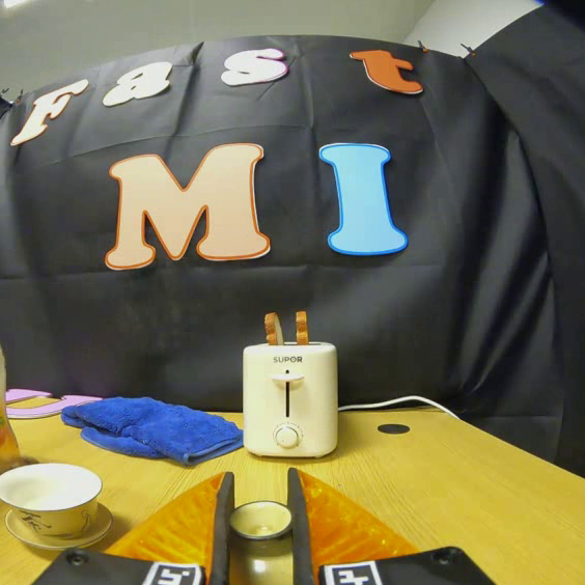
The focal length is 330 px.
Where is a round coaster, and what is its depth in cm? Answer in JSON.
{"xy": [101, 524], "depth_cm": 21.0}
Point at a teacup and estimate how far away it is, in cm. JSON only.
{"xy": [50, 491], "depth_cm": 20.8}
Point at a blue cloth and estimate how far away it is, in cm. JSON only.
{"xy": [146, 428], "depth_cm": 47.2}
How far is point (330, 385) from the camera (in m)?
0.433
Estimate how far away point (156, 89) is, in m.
0.733
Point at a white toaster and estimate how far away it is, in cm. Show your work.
Position in the image: (289, 371)
Opposite edges: (243, 399), (337, 399)
Size in pixels = 337 - 243 = 94 px
Physical size: about 13.1 cm
Distance from the camera = focal length * physical size / size in pixels = 330 * 13.1 / 94 = 46.0 cm
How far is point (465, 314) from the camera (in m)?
0.644
